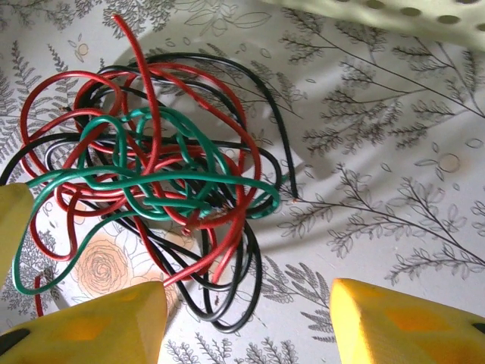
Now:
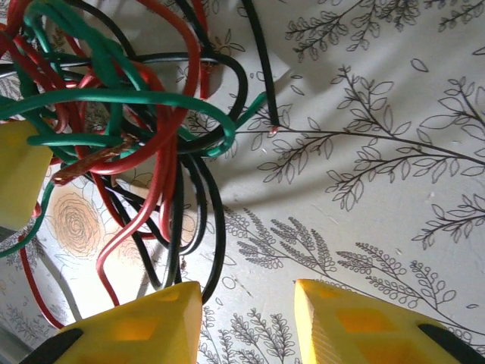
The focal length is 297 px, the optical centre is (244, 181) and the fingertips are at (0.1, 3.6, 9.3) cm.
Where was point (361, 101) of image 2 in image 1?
[351, 186]
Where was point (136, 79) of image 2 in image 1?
[225, 167]
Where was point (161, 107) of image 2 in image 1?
[241, 186]
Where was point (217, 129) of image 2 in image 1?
[267, 200]
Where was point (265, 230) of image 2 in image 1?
[280, 272]
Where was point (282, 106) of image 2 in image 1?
[298, 184]
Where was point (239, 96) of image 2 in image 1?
[277, 179]
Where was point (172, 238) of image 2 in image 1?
[234, 278]
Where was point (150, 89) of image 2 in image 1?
[233, 174]
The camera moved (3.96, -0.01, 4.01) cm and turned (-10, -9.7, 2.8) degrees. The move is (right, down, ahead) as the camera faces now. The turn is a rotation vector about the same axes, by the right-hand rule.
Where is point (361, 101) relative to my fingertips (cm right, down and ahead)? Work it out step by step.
Match in image 1: (351, 186)
Lens distortion: small
With the camera's turn undone = (351, 186) rotated by (10, 9.7, -2.8) degrees = (413, 125)
Shift in x = 413 - 361 = 52 px
Pixels from centre = 413 - 244 = 169 px
Depth = (focal length * move right - pixels from centre * move ahead) / shift = (297 * 3.96 - 169 * 4.01) / 52 = (1176.12 - 677.69) / 52 = 498.43 / 52 = 9.6 cm
Right of the camera = (x - centre x) * depth / focal length = (361 - 244) * 9.6 / 297 = 3.8 cm
Down from the camera = (y - centre y) * depth / focal length = (101 - 181) * 9.6 / 297 = -2.6 cm
From the fingertips = (right, down, depth) - fingertips = (3.8, -2.6, 9.6) - (0.1, 3.6, 9.3) = (3.7, -6.2, 0.3) cm
Between the fingers? no
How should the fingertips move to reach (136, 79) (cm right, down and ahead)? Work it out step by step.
Match in image 1: (225, 167)
Lens distortion: small
With the camera's turn undone = (225, 167) rotated by (10, 9.7, -2.8) degrees = (274, 114)
Shift in x = 274 - 136 = 138 px
Pixels from centre = 274 - 244 = 30 px
Depth = (focal length * move right - pixels from centre * move ahead) / shift = (297 * 3.96 - 30 * 4.01) / 138 = (1176.12 - 120.3) / 138 = 1055.82 / 138 = 7.7 cm
Right of the camera = (x - centre x) * depth / focal length = (136 - 244) * 7.7 / 297 = -2.8 cm
Down from the camera = (y - centre y) * depth / focal length = (79 - 181) * 7.7 / 297 = -2.6 cm
From the fingertips = (right, down, depth) - fingertips = (-2.8, -2.6, 7.7) - (0.1, 3.6, 9.3) = (-2.9, -6.2, -1.6) cm
Between the fingers? no
